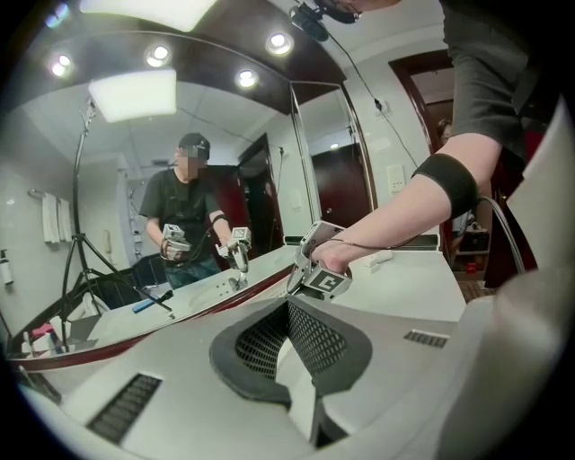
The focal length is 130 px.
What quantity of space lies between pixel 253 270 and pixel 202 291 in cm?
33.4

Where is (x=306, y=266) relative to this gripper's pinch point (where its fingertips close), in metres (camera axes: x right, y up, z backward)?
(0.036, -0.023, -0.152)

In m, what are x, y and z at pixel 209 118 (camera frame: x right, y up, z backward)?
(-0.728, 1.074, -1.005)

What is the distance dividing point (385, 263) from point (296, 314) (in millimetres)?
726

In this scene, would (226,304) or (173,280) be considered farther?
(173,280)

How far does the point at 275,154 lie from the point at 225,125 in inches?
26.52

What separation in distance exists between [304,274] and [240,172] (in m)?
1.835

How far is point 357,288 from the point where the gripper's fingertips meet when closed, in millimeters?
500

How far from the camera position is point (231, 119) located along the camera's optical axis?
1.116 meters

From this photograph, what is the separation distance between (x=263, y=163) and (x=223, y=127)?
0.633 metres

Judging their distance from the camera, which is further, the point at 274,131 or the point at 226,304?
the point at 274,131

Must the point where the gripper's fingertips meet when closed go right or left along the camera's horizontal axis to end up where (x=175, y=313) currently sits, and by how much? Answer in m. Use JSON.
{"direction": "left", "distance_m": 0.497}

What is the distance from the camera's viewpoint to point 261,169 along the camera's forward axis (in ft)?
4.557

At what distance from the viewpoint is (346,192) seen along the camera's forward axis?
0.938 meters

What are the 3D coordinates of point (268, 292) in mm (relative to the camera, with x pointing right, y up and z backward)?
(-55, -219, -432)

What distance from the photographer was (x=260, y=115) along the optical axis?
1.159 m

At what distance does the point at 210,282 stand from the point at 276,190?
3.208 feet

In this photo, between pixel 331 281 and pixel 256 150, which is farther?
pixel 256 150

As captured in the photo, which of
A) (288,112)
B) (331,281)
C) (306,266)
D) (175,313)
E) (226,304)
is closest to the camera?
(331,281)

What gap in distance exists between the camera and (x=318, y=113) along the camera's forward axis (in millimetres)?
862

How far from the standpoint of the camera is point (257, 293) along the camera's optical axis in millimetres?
402

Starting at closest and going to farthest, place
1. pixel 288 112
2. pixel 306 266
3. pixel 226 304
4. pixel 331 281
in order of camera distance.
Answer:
pixel 331 281 → pixel 306 266 → pixel 226 304 → pixel 288 112

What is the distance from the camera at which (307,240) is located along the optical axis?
28.2cm

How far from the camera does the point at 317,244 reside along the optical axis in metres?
0.277

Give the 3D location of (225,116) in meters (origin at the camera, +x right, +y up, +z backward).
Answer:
(-0.586, 1.105, -1.049)

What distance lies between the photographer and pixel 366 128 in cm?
64.6

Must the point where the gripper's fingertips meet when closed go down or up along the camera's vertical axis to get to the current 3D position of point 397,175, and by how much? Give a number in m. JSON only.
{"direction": "up", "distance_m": 0.349}
